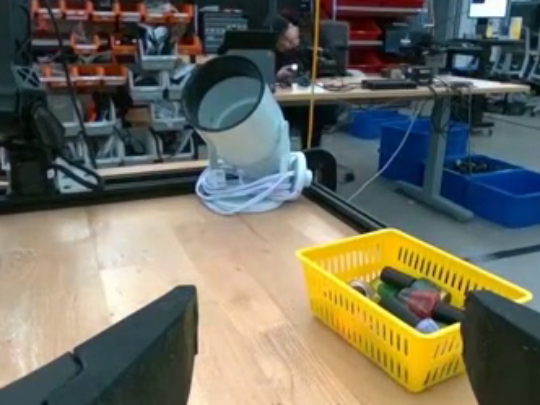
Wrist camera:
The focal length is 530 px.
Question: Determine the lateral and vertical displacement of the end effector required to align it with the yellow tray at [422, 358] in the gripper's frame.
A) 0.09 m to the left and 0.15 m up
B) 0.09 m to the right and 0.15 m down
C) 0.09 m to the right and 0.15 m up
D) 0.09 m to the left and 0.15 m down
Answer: B)

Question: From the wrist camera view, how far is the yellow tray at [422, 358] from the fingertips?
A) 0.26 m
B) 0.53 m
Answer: A)

